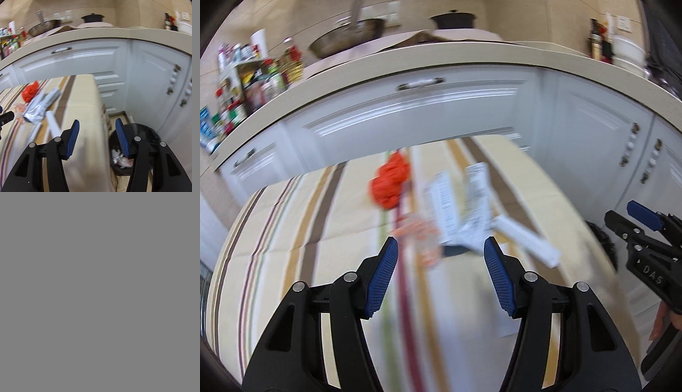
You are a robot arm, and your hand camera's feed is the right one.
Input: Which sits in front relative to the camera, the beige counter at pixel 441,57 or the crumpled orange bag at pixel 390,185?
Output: I'd say the crumpled orange bag.
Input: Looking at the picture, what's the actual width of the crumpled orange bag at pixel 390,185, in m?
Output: Something like 0.043 meters.
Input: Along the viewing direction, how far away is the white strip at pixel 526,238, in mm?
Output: I'd say 189 millimeters.
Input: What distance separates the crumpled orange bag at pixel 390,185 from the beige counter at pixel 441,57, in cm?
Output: Straight line: 34.9 centimeters.
